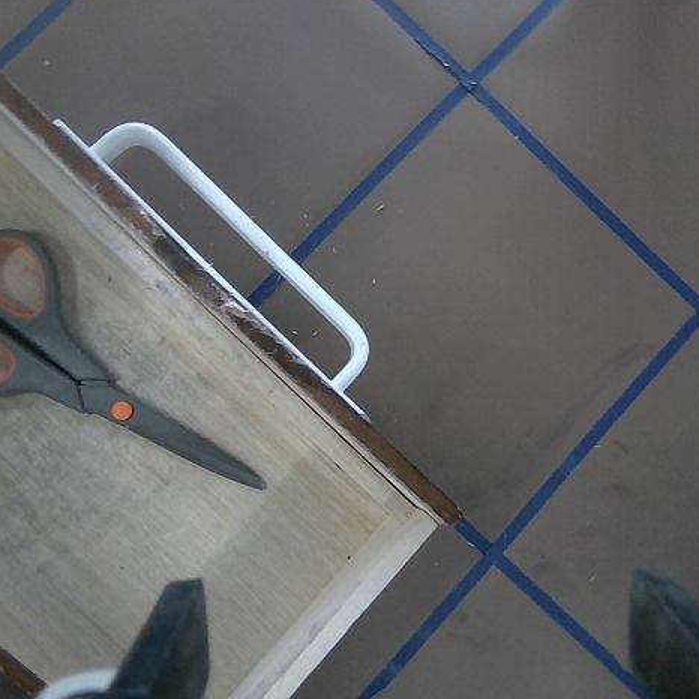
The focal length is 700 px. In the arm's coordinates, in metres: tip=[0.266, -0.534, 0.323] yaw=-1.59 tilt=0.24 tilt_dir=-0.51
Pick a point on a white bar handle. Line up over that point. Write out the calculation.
White bar handle: at (129, 135)
Where the gripper would land: (345, 496)
Offset right in the picture ~ -0.102 m
Offset up in the picture ~ 0.175 m
Picture right, in the arm's axes = (cos(yaw), sin(yaw)) = (cos(-1.59), sin(-1.59)) = (-0.019, -1.000)
Picture up, in the arm's axes = (-sin(yaw), cos(yaw)) = (1.000, -0.019)
Move = offset right * picture right + offset up * picture up = -0.102 * (-0.019, -1.000) + 0.175 * (1.000, -0.019) = (0.177, 0.099) m
Target = tip + move = (0.266, -0.534) + (0.177, 0.099) = (0.443, -0.435) m
Distance to move = sqrt(0.177**2 + 0.099**2) = 0.203 m
Lined up before the move (within 0.02 m)? 0.203 >= 0.02, so no
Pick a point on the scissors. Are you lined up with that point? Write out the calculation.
Scissors: at (9, 345)
Where the gripper would land: (345, 496)
Offset right in the picture ~ -0.164 m
Offset up in the picture ~ 0.079 m
Picture right, in the arm's axes = (cos(yaw), sin(yaw)) = (cos(-1.59), sin(-1.59)) = (-0.019, -1.000)
Picture up, in the arm's axes = (-sin(yaw), cos(yaw)) = (1.000, -0.019)
Move = offset right * picture right + offset up * picture up = -0.164 * (-0.019, -1.000) + 0.079 * (1.000, -0.019) = (0.082, 0.162) m
Target = tip + move = (0.266, -0.534) + (0.082, 0.162) = (0.348, -0.372) m
Distance to move = sqrt(0.082**2 + 0.162**2) = 0.182 m
Lined up (within 0.02 m)? 0.182 >= 0.02, so no
